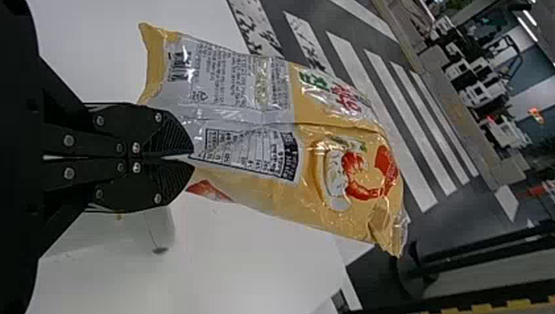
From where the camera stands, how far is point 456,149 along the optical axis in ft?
16.042

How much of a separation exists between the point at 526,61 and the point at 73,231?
1459.3 centimetres

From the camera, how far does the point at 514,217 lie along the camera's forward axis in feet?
18.087

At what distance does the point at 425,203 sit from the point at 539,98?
11.432 metres

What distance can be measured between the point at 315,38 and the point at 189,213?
298.3cm

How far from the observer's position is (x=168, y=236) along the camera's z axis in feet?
1.099

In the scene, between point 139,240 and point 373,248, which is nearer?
point 139,240

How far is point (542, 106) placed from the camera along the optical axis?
33.776ft

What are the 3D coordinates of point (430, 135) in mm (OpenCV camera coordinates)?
(2269, -323, 4189)

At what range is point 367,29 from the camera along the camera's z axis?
4.658m

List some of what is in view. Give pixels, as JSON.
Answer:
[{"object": "yellow bag", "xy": [340, 162]}]

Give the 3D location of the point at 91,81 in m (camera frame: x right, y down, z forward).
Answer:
(-0.235, -0.096, 0.363)

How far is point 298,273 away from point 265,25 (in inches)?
92.16

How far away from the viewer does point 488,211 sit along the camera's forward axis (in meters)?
4.339

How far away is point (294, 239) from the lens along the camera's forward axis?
0.458 m

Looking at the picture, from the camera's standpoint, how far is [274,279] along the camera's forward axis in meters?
0.401

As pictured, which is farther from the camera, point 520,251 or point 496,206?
point 496,206

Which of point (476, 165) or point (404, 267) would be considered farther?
point (476, 165)
